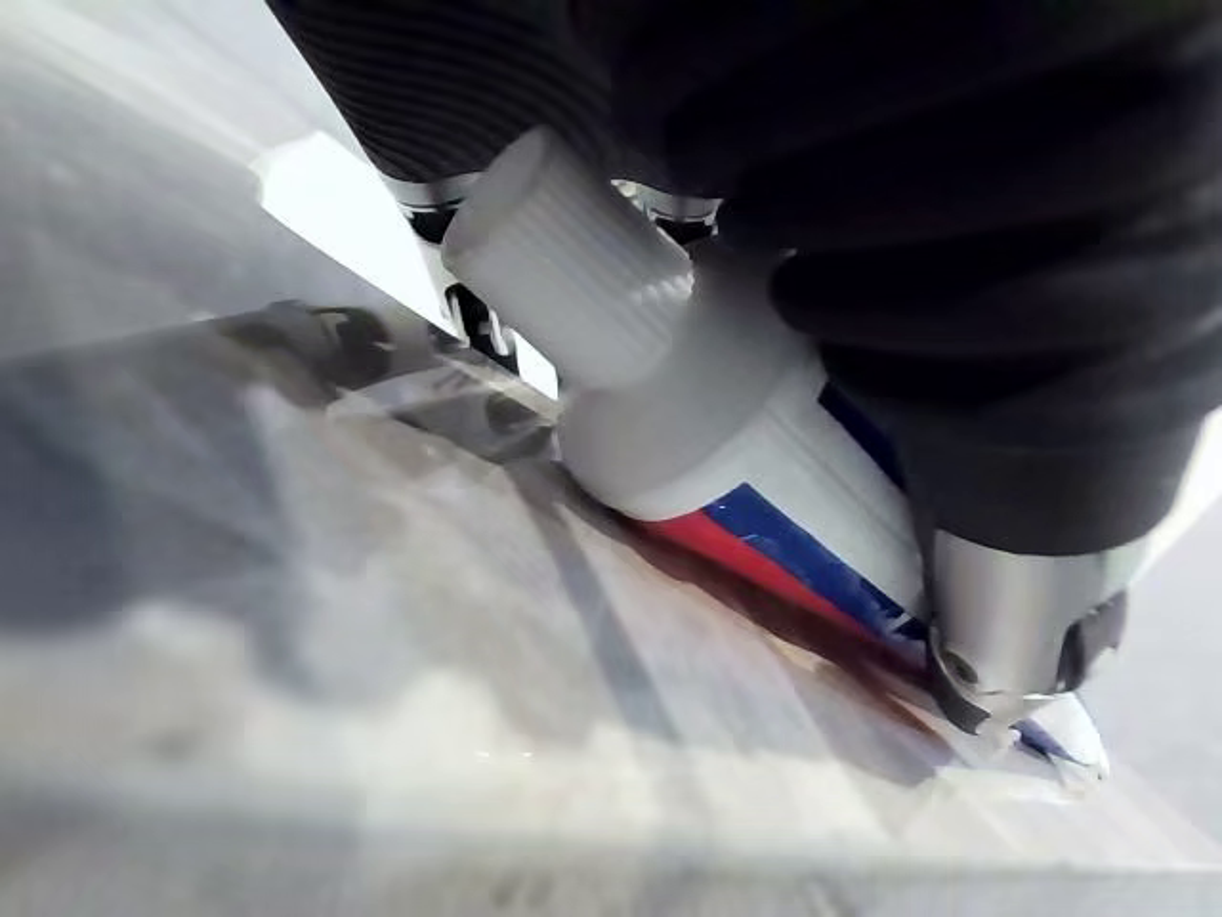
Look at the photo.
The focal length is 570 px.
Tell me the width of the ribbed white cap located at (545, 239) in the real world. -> Somewhere near 2.3 cm.
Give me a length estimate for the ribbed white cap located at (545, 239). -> Around 3.3 cm, longest side.
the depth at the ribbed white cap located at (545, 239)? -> Looks like 7.4 cm.
